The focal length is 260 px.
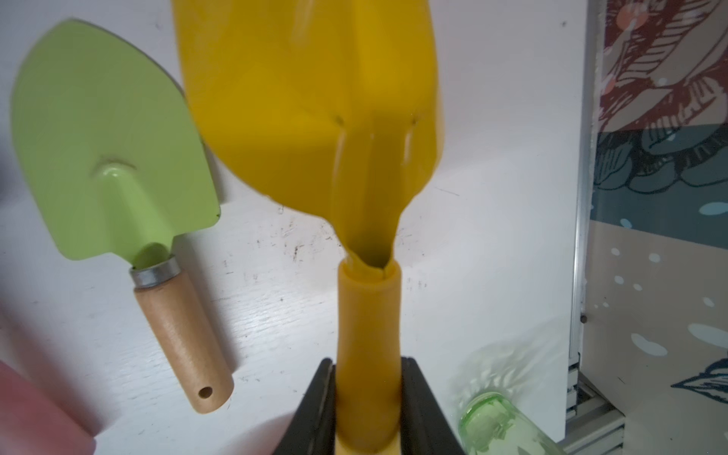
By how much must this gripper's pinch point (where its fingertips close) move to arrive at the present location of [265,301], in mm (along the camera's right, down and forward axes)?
(-63, -6, 65)

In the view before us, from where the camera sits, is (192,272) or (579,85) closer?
(192,272)

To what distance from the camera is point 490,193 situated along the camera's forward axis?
0.612 ft

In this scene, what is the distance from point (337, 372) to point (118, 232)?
12.5cm

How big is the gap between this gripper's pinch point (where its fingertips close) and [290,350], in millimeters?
97

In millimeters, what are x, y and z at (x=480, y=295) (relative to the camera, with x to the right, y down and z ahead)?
(94, 53, 205)

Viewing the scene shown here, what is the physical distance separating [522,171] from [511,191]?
1.5cm

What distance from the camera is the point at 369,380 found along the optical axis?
2.86 inches

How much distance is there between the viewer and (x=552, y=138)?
0.19m

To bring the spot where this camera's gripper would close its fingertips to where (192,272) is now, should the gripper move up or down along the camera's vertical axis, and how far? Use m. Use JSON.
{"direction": "up", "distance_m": 0.026}

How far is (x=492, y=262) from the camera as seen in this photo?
20.1 centimetres

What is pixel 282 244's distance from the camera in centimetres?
15.5

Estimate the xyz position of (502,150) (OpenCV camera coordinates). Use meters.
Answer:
(0.098, -0.050, 0.181)

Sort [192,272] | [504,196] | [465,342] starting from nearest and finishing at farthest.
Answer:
1. [192,272]
2. [504,196]
3. [465,342]

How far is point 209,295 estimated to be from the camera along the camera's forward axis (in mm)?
151

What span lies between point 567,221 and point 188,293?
273 mm

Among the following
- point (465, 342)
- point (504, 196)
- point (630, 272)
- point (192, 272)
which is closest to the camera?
point (192, 272)

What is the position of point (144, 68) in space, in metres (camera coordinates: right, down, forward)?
(-0.102, -0.068, 0.118)

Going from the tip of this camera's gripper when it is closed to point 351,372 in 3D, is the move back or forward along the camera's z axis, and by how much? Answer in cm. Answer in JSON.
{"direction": "back", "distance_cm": 2.2}

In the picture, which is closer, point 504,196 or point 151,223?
point 151,223

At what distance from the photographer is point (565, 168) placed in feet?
0.65

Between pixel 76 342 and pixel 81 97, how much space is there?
0.12 m

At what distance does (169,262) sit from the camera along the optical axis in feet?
0.41

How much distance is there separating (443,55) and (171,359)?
0.22 metres

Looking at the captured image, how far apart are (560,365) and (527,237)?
5.56 inches

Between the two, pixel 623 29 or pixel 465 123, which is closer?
pixel 465 123

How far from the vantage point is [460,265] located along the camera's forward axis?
19.4cm
